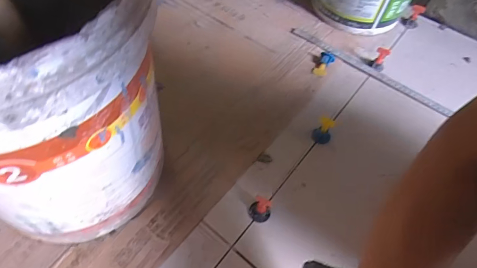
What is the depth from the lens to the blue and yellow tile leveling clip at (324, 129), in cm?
62.5
